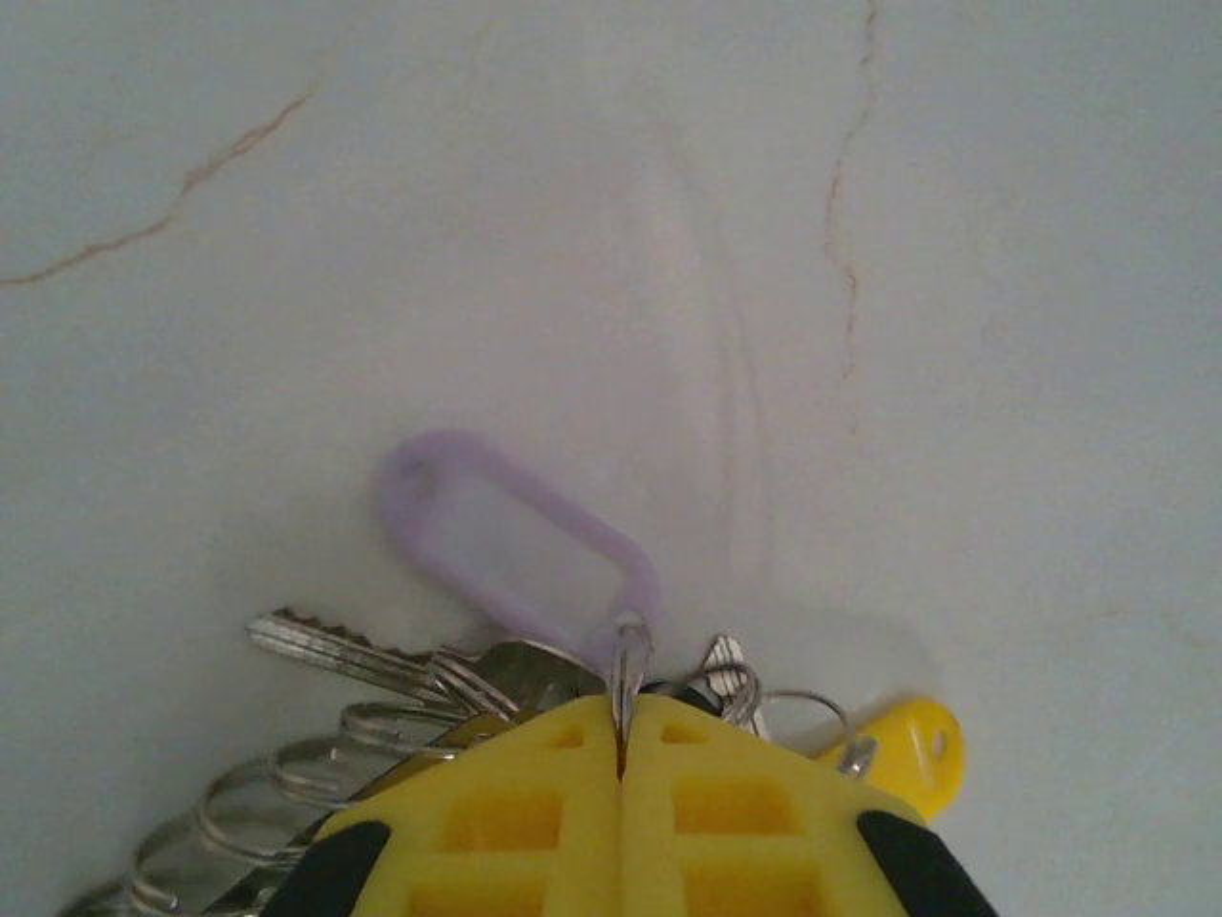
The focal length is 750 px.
Operator: To guide a person at the camera from the lilac tag at (501, 539) to the yellow tag at (917, 744), do I say go left or right?
Robot: Right.
Operator: If a sheet slid horizontally across the camera's lens and covered the lilac tag at (501, 539) before the yellow tag at (917, 744), which side did it come in from, left or right?
Robot: Left.
Operator: Which of the yellow tag at (917, 744) or the lilac tag at (501, 539) survives longer if the picture is cropped upward from its bottom?
Robot: The lilac tag.
Operator: Pushing a blind up over this picture from the bottom, which disappears first: the lilac tag at (501, 539) or the yellow tag at (917, 744)?
Robot: The yellow tag.
